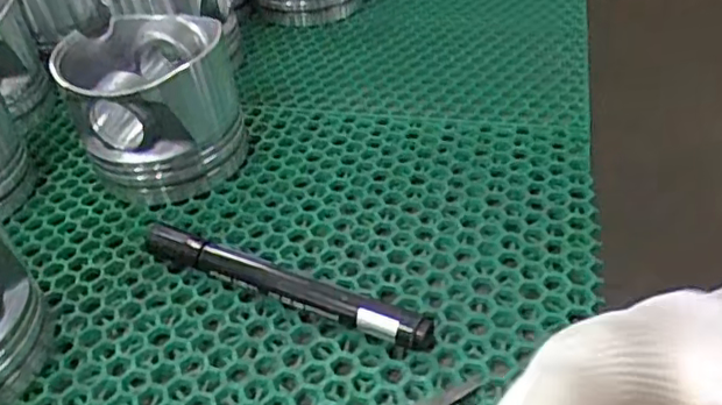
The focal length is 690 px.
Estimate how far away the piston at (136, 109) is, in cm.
38.1
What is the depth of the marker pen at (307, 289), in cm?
31.1
